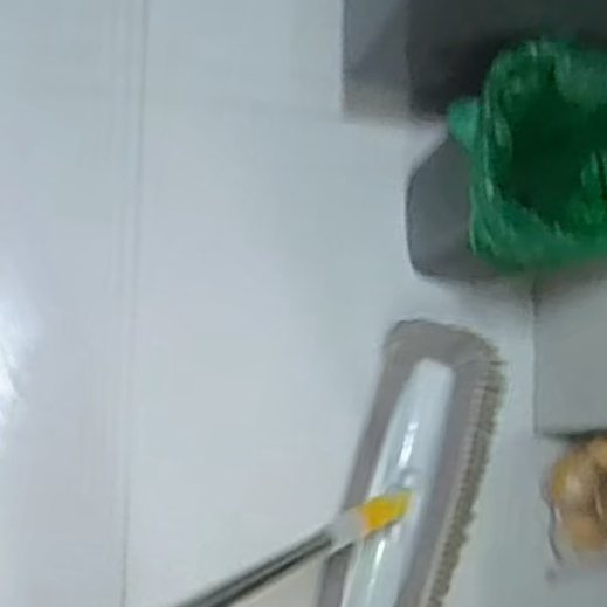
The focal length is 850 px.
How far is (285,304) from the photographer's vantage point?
114.5 cm

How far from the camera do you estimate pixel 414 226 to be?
1166mm

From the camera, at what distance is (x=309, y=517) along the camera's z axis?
42.31 inches

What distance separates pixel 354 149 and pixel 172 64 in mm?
261

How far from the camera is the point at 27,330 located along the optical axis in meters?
1.104

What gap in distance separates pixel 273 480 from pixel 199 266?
29.5cm

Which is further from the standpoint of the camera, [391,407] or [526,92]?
[391,407]

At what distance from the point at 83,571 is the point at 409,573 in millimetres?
415

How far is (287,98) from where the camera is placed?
1.165 metres

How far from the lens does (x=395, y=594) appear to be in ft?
3.487

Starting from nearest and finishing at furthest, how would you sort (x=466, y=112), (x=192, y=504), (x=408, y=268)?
(x=466, y=112) → (x=192, y=504) → (x=408, y=268)

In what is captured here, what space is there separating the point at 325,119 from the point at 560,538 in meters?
0.626

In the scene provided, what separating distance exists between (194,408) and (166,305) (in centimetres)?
13.8

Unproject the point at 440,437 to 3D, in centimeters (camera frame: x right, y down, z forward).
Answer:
(17.4, 17.5, 111.4)

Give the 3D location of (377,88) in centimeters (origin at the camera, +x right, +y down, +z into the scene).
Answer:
(9.0, -27.5, 118.2)

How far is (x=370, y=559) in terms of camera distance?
106.1 centimetres

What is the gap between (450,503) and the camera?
3.595ft

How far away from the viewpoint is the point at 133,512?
1.029 m

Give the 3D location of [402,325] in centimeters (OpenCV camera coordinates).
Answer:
(12.8, 3.2, 115.8)

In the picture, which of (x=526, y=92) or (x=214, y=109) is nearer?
(x=526, y=92)

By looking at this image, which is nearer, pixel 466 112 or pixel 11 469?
pixel 466 112

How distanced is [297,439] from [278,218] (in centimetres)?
29.3

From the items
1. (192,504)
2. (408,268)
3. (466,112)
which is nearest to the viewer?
(466,112)
